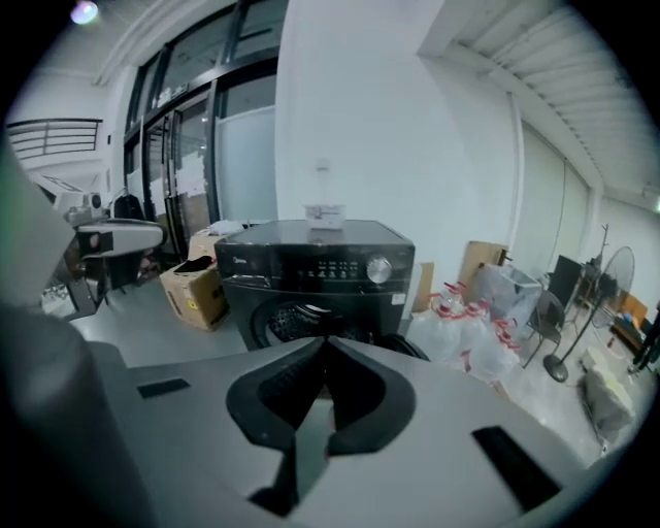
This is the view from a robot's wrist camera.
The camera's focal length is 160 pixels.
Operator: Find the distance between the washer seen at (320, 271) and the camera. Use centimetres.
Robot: 39.7 cm
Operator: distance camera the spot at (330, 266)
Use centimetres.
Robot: 39.1 cm
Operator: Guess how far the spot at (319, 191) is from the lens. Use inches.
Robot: 45.3 in
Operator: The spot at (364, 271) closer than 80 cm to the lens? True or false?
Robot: true
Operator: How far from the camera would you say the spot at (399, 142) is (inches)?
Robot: 37.1 in
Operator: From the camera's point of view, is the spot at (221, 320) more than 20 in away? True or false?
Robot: true
